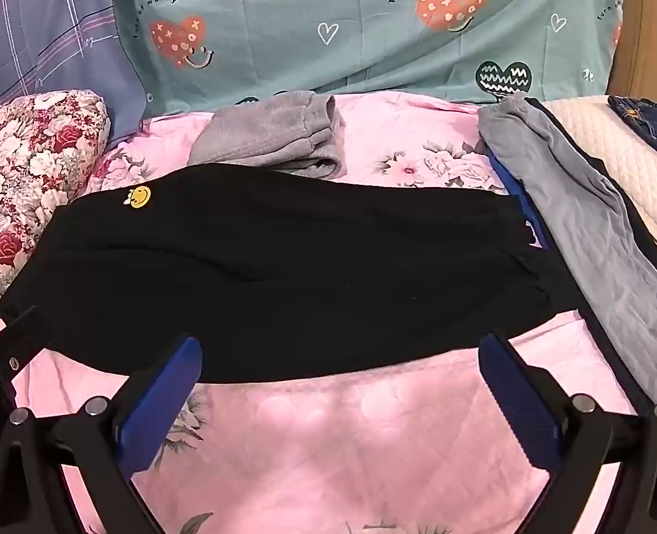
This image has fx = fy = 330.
what is distance of the spot at <421, 471> to the camera
Answer in a sentence. Looking through the camera, the spot at <421, 471> is about 21.5 cm away.
Find the real distance, not the image one, between the spot at <113, 417> and the spot at <173, 177>. Answer in a sentence. Going straight from the spot at <113, 417> to the spot at <173, 177> covers 48.8 cm.
How much distance separates the camera from the spot at <173, 177>? Answer in a sentence. From the viewpoint of this photo, the spot at <173, 177> is 47.7 cm away.
If I'm looking through this camera, how far away is the spot at <168, 283>? Answer in a sentence. Relative to the camera, the spot at <168, 283> sits at a depth of 36.3 cm.
Could you estimate how much farther the spot at <265, 177> is from the camera than the spot at <113, 417>? Answer in a sentence. Relative to the camera, the spot at <265, 177> is deeper than the spot at <113, 417> by 39.1 cm.
Who is nearer to the camera, the spot at <381, 500> or the spot at <204, 58>? Answer in a sentence. Between the spot at <381, 500> and the spot at <204, 58>, the one that comes first in depth is the spot at <381, 500>.
